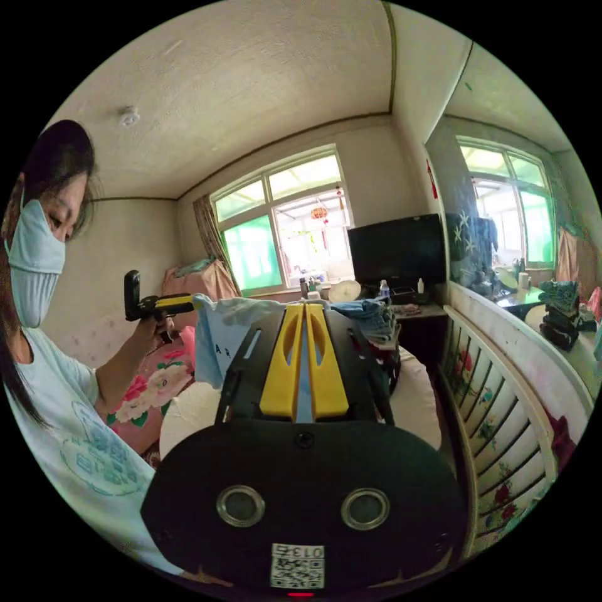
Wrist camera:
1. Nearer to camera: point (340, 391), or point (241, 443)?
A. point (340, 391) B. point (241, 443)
B.
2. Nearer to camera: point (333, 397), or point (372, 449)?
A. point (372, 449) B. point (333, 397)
A.
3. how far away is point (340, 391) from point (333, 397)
0.4 cm.
